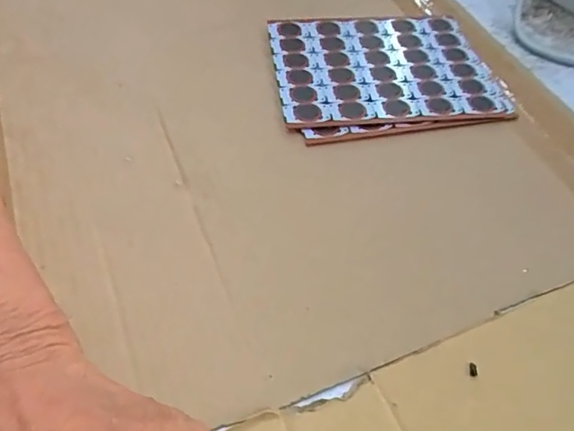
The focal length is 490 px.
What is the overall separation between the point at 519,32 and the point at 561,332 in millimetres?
284

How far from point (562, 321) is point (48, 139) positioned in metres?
0.303

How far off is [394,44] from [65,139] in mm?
248

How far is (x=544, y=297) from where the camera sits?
0.832ft

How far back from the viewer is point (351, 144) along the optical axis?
1.015 feet

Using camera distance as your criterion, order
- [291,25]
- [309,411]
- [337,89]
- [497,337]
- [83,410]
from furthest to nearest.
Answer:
[291,25] → [337,89] → [497,337] → [309,411] → [83,410]

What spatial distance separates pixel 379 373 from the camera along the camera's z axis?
0.225m

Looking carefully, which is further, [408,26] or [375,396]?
[408,26]

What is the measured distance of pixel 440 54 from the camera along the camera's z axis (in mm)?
370

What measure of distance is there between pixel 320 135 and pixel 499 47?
20.1cm

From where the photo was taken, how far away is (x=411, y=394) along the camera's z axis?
21.7 cm

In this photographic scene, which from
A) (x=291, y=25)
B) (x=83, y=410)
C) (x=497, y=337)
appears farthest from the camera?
(x=291, y=25)

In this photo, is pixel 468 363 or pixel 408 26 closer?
pixel 468 363

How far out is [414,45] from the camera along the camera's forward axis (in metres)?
0.377

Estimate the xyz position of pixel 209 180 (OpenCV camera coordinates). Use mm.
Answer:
(-46, -20, 285)

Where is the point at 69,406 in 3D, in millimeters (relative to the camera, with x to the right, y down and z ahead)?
(-73, 64, 162)

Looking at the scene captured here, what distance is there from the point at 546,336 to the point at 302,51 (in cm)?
24.7

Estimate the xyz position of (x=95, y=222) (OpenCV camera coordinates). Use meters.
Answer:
(-0.104, 0.004, 0.263)

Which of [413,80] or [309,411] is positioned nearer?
[309,411]

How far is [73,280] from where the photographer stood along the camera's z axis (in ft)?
0.808

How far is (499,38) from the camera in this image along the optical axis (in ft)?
1.385

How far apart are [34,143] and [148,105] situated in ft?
0.244

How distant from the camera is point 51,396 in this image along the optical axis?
6.51 inches
